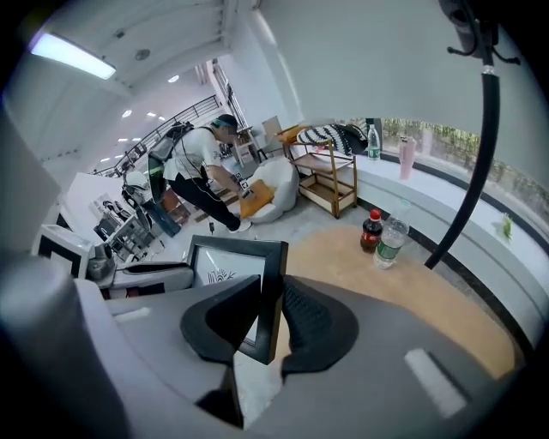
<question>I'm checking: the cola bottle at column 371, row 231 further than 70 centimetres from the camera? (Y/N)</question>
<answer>N.</answer>
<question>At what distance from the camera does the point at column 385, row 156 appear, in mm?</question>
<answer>The camera is 865 millimetres from the point at column 385, row 156.</answer>
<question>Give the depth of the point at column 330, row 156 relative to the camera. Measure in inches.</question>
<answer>31.3 inches.</answer>
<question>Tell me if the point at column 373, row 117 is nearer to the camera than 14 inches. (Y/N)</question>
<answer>N.</answer>
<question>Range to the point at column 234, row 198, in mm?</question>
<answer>Roughly 2246 millimetres.</answer>
